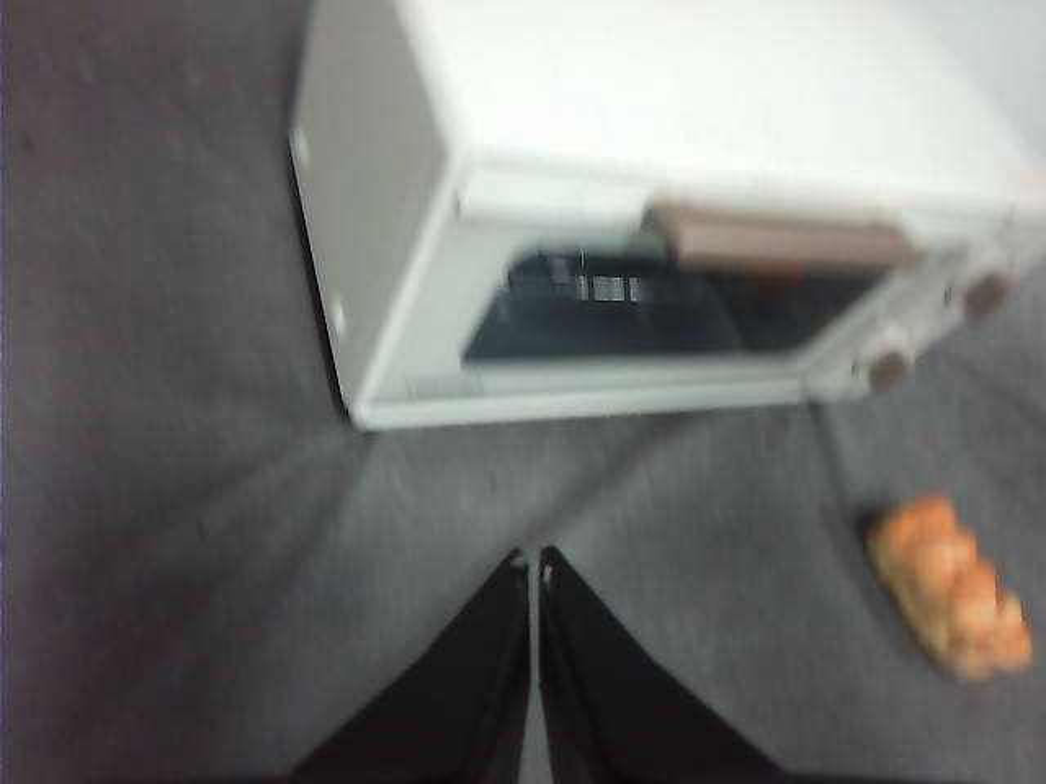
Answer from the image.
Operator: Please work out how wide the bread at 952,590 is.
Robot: approx. 2.3in
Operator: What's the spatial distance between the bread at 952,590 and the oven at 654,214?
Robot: approx. 12.2in
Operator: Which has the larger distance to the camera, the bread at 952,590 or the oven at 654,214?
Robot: the bread
